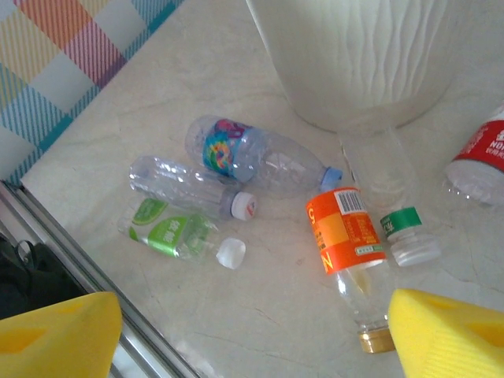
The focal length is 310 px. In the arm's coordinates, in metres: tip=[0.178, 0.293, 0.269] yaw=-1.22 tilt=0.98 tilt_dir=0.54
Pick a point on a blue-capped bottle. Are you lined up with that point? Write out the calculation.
Blue-capped bottle: pixel (264, 159)
Where the gripper would land if it went straight down: (324, 342)
Error right in the picture ~ -0.040 m
Error up in the picture ~ 0.189 m
Picture right, in the arm's axes = (cos(yaw), sin(yaw)) = (cos(-1.22), sin(-1.22)) = (0.344, -0.939)
Picture up, in the arm's axes = (-sin(yaw), cos(yaw)) = (0.939, 0.344)
Move = error right * picture right + error up * picture up = -0.040 * (0.344, -0.939) + 0.189 * (0.939, 0.344) = (0.164, 0.103) m
Goal = tip + move = (0.178, 0.293) + (0.164, 0.103) = (0.342, 0.396) m
Length of the move = sqrt(0.164**2 + 0.103**2) = 0.194 m
Lined up (within 0.02 m)? 0.194 >= 0.02, so no
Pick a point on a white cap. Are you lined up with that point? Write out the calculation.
White cap: pixel (244, 206)
Where the gripper would land if it went straight down: (324, 342)
Error right in the picture ~ -0.070 m
Error up in the picture ~ 0.140 m
Picture right, in the arm's axes = (cos(yaw), sin(yaw)) = (cos(-1.22), sin(-1.22)) = (0.344, -0.939)
Picture up, in the arm's axes = (-sin(yaw), cos(yaw)) = (0.939, 0.344)
Move = error right * picture right + error up * picture up = -0.070 * (0.344, -0.939) + 0.140 * (0.939, 0.344) = (0.107, 0.114) m
Goal = tip + move = (0.178, 0.293) + (0.107, 0.114) = (0.285, 0.407) m
Length of the move = sqrt(0.107**2 + 0.114**2) = 0.156 m
Lined up (within 0.02 m)? 0.156 >= 0.02, so no
